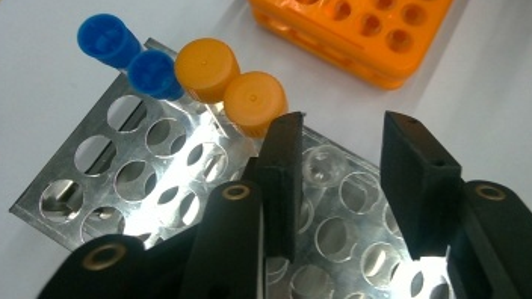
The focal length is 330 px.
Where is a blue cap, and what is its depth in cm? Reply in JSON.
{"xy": [106, 41], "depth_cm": 11.6}
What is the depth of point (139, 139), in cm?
15.6
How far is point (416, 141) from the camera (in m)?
0.083
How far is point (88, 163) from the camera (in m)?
0.152
